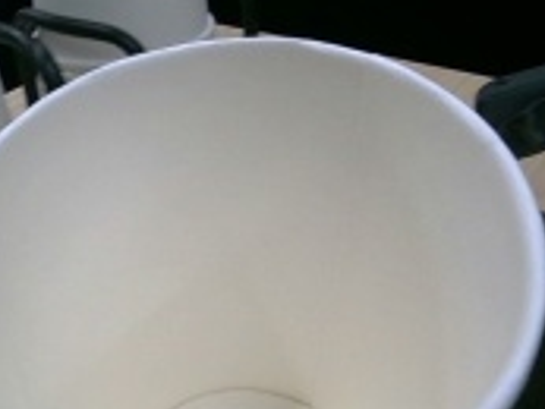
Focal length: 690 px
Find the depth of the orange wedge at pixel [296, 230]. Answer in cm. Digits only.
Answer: Orange wedge not found
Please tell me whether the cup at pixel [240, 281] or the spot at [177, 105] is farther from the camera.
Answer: cup at pixel [240, 281]
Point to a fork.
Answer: No fork in this image
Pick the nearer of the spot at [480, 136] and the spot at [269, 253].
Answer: spot at [480, 136]
